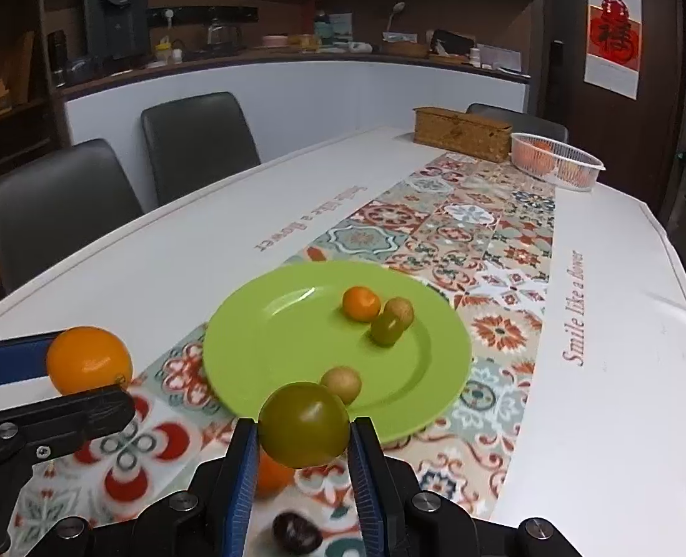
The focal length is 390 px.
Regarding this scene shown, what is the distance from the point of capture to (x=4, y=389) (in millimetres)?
248

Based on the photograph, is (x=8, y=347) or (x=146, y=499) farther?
(x=146, y=499)

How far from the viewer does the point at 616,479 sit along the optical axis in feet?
0.684

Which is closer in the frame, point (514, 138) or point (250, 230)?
point (250, 230)

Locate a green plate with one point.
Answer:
(298, 332)

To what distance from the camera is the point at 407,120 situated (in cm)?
189.3

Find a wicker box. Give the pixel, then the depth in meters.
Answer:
(462, 126), 0.911 meters

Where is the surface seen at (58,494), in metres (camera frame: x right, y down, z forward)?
(-0.195, 0.144, 0.180)

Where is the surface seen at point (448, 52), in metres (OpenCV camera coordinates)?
(0.580, -1.213, 1.747)

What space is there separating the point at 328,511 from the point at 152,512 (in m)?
0.167

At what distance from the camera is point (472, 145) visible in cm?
91.6

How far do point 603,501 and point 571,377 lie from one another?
125mm

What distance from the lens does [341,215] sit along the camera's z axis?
0.554 metres

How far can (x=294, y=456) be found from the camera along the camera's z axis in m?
0.107

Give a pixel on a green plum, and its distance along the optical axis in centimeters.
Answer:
[303, 424], 10.6 centimeters

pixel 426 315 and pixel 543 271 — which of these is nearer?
pixel 426 315

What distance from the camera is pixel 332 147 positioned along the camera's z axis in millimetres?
909

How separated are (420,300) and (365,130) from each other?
0.898 metres

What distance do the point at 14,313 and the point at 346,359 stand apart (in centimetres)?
40.8

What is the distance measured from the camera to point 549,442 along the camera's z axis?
24.2 centimetres

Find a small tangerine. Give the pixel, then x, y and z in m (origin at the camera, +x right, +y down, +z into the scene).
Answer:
[360,302], at (0.015, 0.021, 0.332)
